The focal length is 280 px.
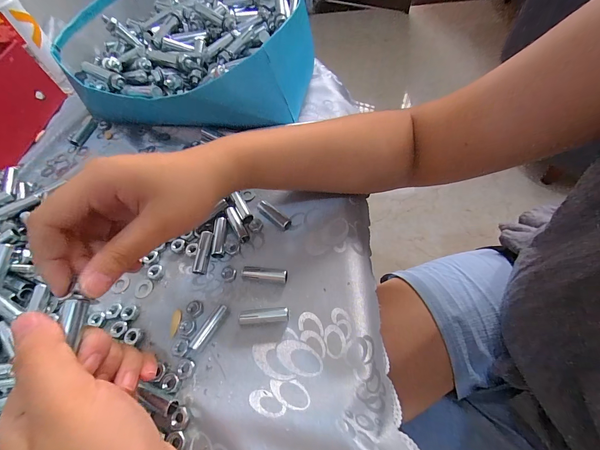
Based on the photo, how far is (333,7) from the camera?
6.920 ft

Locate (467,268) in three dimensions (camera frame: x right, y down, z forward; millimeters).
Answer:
(212, 55, 352)

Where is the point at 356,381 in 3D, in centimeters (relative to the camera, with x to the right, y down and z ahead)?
(4.1, 11.2, 20.0)

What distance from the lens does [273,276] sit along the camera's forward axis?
0.238 m

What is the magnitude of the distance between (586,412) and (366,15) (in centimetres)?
232.4

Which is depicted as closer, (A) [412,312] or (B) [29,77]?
(A) [412,312]

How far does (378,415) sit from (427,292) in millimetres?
169

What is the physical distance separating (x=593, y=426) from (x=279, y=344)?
11.19 inches

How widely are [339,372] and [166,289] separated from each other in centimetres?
16.1

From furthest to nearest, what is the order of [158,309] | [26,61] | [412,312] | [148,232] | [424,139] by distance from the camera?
[26,61]
[412,312]
[424,139]
[158,309]
[148,232]

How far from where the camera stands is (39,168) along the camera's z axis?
0.338m

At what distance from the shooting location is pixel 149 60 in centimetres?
28.7

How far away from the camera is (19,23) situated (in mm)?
375

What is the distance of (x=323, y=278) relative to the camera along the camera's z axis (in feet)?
0.794

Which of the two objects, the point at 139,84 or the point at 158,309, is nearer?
the point at 158,309

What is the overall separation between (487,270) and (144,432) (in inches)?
14.83

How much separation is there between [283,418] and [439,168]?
25.6cm

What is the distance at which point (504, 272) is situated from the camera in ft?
1.125

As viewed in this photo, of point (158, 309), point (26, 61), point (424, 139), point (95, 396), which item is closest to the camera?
point (95, 396)

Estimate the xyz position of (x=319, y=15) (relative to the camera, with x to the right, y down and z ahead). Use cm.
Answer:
(13.4, -141.9, 188.9)

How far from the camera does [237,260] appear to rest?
0.259 meters

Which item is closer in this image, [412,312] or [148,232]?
[148,232]

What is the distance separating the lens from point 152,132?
35.5 centimetres
